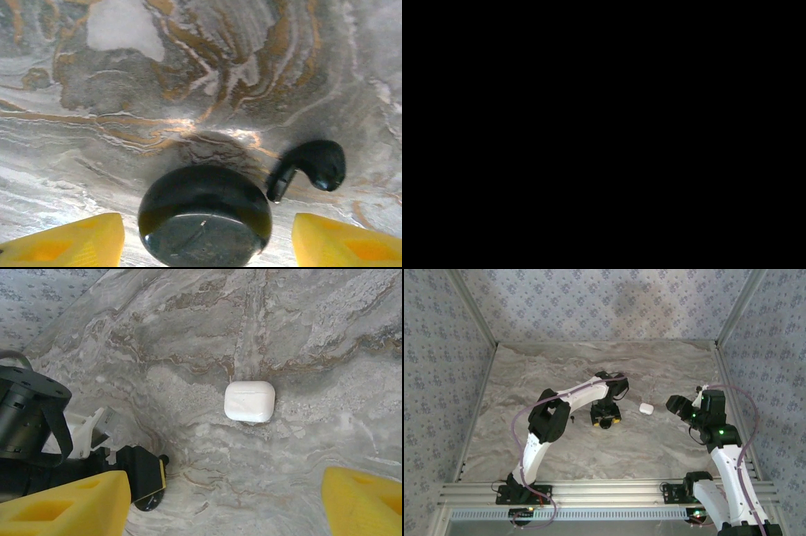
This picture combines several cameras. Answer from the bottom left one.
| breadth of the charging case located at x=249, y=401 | 6 cm. |
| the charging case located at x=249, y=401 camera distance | 29 cm. |
